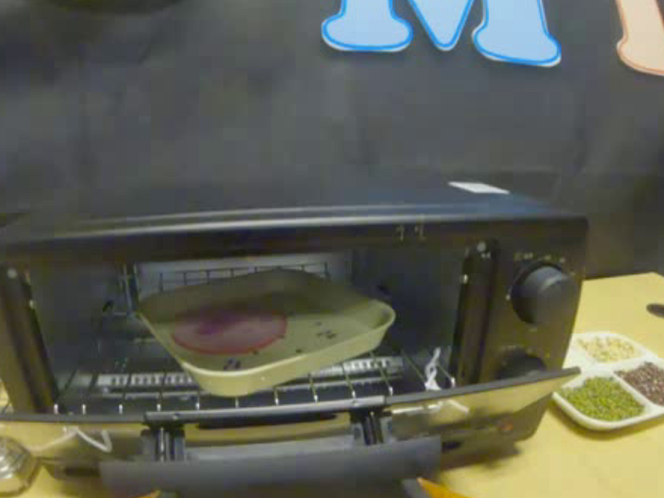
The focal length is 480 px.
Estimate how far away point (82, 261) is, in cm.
23.6
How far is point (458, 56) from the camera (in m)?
0.56
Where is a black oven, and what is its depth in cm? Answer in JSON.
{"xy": [503, 293], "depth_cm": 25.8}
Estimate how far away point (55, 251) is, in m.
0.23
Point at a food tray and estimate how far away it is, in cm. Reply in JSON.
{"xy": [335, 320], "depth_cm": 32.1}
